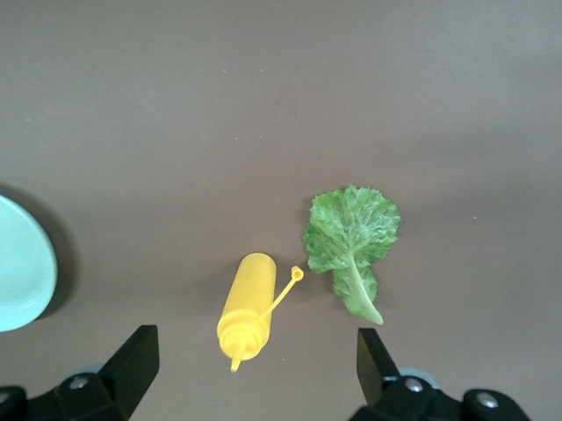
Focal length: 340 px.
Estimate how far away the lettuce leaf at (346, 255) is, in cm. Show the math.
Real size: about 13.6 cm
Endpoints: (340, 295), (359, 187)
Apparent size = sqrt((359 - 340)^2 + (295 - 187)^2) = 110 px
Depth = focal length * real size / apparent size = 340 * 13.6 / 110 = 42.0 cm
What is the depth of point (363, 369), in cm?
13.7
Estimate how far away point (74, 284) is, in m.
0.45
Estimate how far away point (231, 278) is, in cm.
44.4
